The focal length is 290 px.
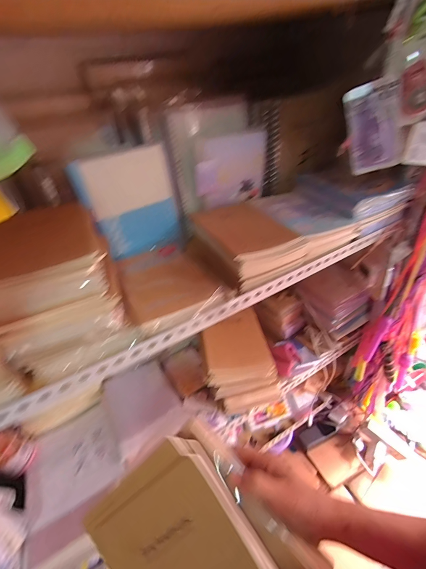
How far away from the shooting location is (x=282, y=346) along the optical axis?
80.9 cm

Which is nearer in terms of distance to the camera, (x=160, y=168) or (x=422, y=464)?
(x=160, y=168)

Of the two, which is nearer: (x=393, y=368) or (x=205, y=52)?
(x=205, y=52)

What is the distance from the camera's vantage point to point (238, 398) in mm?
675

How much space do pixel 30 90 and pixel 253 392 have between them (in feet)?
2.66

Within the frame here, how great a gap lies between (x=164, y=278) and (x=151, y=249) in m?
0.14

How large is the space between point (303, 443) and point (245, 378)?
0.57 metres

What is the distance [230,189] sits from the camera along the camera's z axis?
64.6 centimetres

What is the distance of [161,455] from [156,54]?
801 mm

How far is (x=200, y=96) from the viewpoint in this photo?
76.3cm

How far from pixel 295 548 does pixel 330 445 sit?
848 millimetres

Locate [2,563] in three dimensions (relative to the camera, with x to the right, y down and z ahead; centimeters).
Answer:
(-30.9, 40.9, 41.9)

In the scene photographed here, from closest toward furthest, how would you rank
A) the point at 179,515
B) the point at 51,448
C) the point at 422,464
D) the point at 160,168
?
the point at 179,515
the point at 160,168
the point at 51,448
the point at 422,464

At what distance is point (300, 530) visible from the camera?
0.29 metres

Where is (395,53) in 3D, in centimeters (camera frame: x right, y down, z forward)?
(25.7, -32.3, 40.1)

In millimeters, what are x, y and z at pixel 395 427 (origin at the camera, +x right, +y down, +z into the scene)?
(721, 567, 1131)

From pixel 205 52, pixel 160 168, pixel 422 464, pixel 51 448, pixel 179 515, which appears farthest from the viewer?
pixel 422 464

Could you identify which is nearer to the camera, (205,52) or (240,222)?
(240,222)

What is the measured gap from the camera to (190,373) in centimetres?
76.6

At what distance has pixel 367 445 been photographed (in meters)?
0.96

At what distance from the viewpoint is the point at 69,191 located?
54.7 cm

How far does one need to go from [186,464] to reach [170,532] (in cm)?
6.8

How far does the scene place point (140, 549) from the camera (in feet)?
0.95
